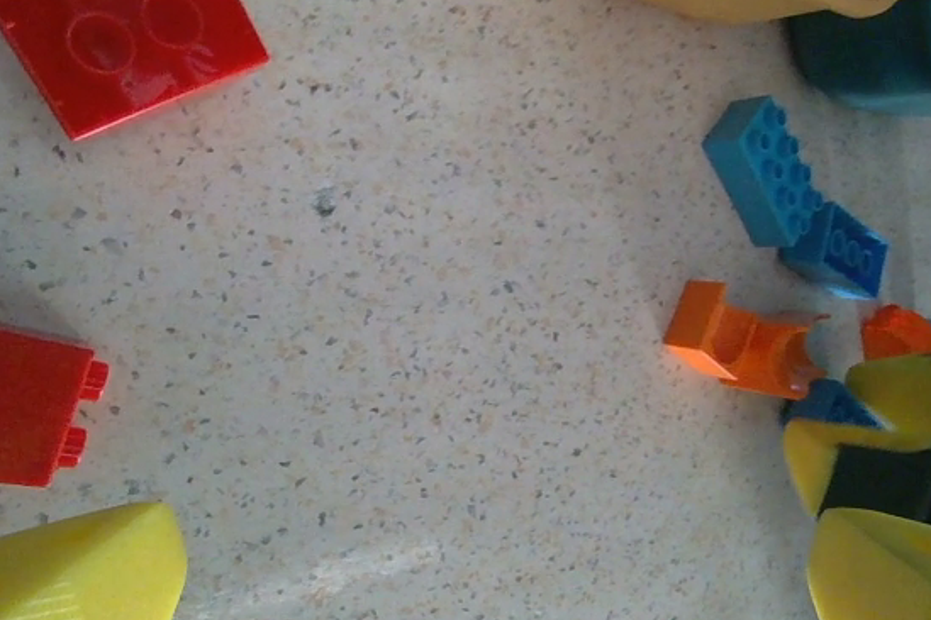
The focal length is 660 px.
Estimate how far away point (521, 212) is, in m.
0.233
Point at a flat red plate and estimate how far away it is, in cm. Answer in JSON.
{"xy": [121, 29], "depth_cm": 13.9}
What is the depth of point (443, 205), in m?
0.215
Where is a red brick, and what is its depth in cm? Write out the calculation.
Position in the image: (11, 402)
Opposite edges: (9, 484), (27, 331)
Span in pixels = √((27 - 9)² + (484 - 331)²) = 154 px
Real span ≈ 3.3 cm
Distance = focal length · real span / span in pixels = 660 · 3.3 / 154 = 14.1 cm
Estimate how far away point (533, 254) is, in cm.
23.8
